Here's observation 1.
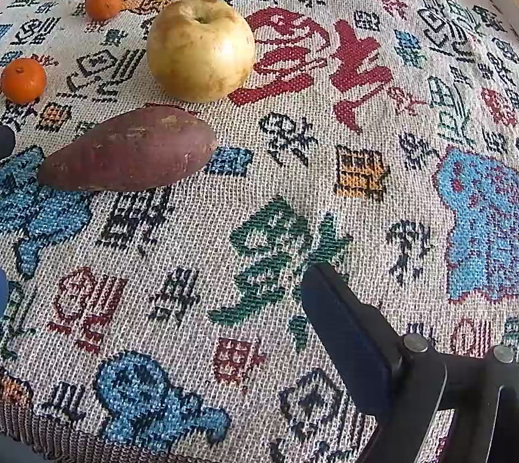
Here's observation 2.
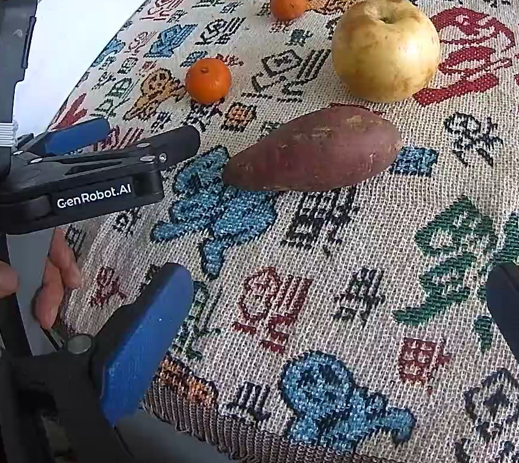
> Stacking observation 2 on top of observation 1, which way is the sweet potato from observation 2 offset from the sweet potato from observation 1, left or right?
right
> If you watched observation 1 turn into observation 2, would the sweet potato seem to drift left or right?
right
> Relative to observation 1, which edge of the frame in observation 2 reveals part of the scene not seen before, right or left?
left
